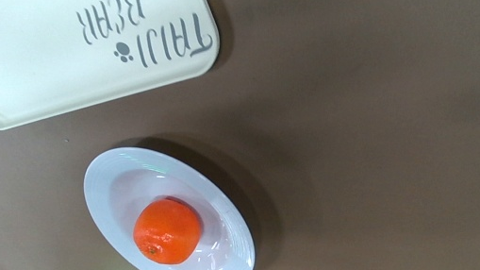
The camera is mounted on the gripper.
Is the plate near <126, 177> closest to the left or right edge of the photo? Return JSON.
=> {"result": "left"}
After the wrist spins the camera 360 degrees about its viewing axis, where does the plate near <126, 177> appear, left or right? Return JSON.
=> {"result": "left"}
